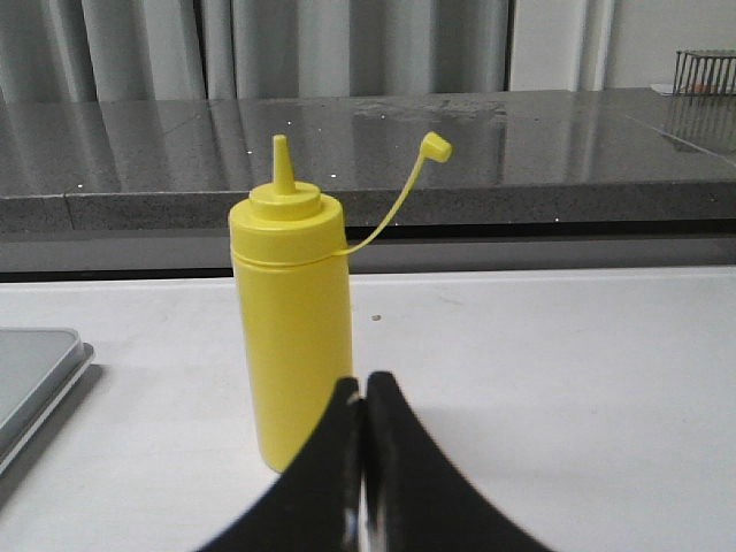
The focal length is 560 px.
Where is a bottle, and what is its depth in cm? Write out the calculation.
Position in the image: (288, 230)
Endpoints: (241, 307), (349, 294)
Size in the image = sqrt((349 - 241)^2 + (307 - 294)^2) = 109 px
Actual size ≈ 5.8 cm
Depth = focal length * actual size / size in the image = 560 * 5.8 / 109 = 29.8 cm
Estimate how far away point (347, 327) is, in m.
0.325
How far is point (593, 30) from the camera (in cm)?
108.1
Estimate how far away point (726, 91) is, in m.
1.031
